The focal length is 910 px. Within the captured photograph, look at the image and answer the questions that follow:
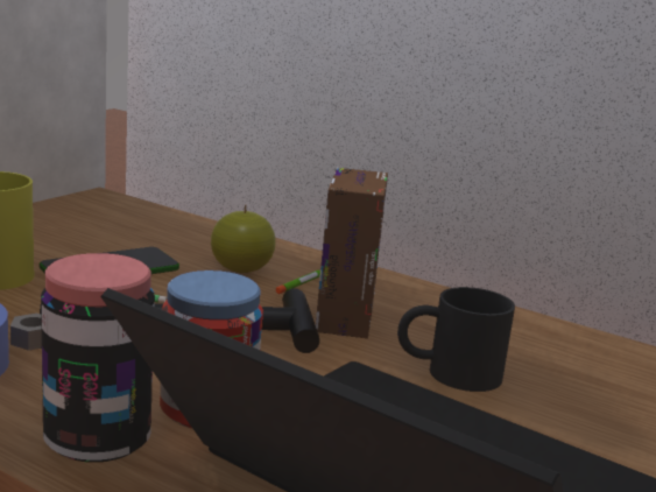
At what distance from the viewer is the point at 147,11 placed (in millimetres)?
1391

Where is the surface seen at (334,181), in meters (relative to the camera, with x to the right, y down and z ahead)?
(0.007, -0.067, 0.946)

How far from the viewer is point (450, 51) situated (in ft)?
3.759

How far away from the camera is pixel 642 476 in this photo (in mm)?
727

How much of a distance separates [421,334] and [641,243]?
293 millimetres

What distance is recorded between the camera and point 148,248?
3.744ft

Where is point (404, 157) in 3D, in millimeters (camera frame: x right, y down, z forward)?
(101, -116, 1212)

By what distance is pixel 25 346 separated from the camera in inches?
33.76

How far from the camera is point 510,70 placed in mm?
1110

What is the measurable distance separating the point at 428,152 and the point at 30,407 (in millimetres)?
634

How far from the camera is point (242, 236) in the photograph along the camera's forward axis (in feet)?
3.520

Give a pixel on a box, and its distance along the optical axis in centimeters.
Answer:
(351, 252), 93.1 centimeters

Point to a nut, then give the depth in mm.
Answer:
(27, 331), 851 mm

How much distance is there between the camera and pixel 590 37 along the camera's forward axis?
1053 mm

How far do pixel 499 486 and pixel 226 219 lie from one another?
68.6cm
